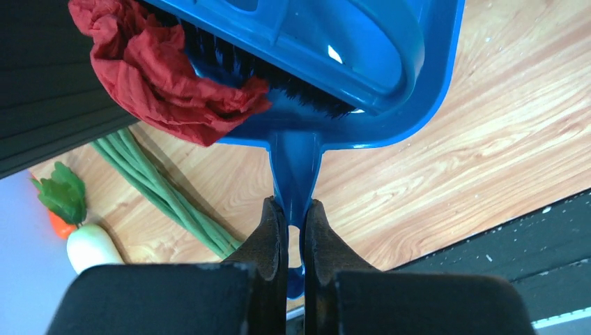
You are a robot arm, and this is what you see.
Next, the distance between the spot at pixel (x=203, y=58) and the spot at pixel (x=178, y=77). (Unit: m)

about 0.021 m

What's the spatial distance between the spot at pixel (x=539, y=239) and the spot at pixel (x=93, y=230), in m?

about 0.559 m

Does the camera see the spot at pixel (x=93, y=230) from a shorter distance than the spot at pixel (x=394, y=208)? Reply YES or NO.

NO

